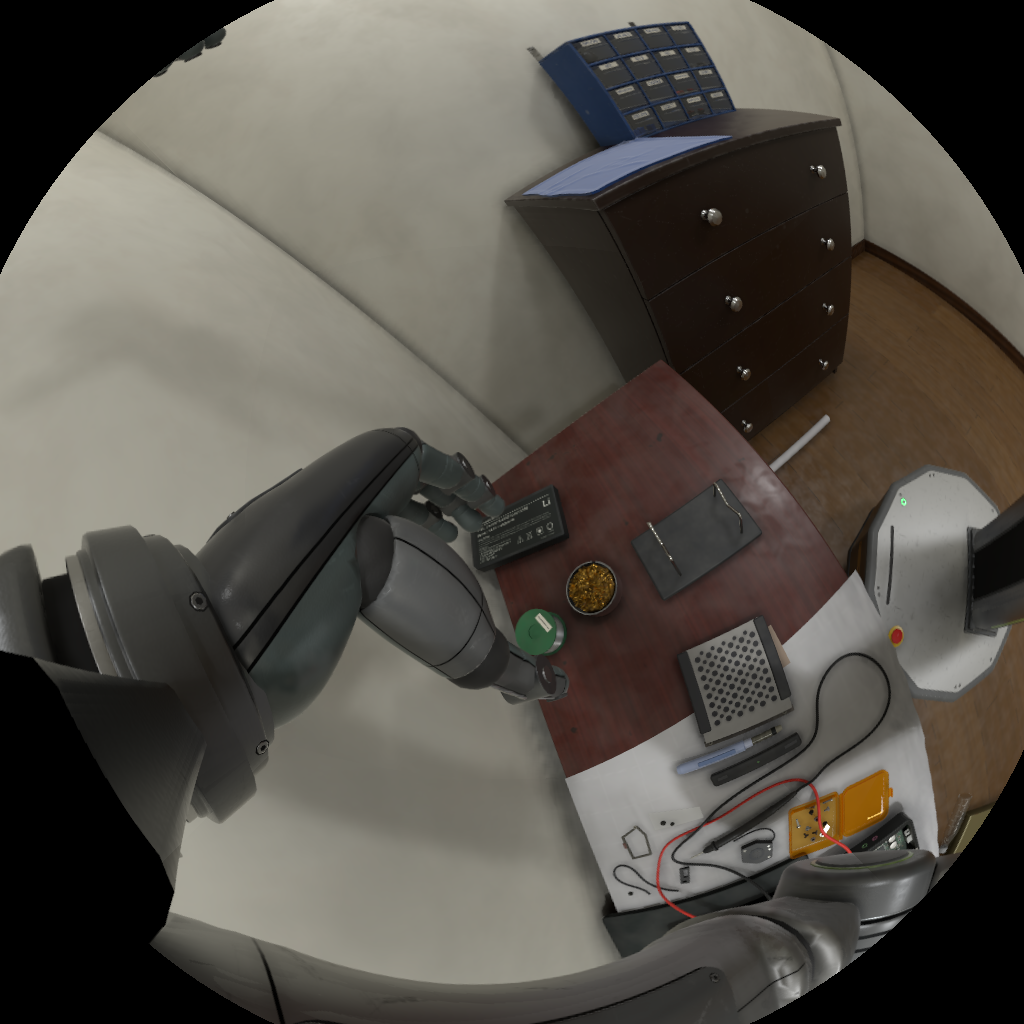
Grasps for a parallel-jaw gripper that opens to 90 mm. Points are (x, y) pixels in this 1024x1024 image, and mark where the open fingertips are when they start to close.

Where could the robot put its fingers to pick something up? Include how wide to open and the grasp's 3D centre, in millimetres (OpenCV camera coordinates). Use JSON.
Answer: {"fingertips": [[579, 621], [612, 559]], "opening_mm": 80, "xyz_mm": [95, 89, 370]}

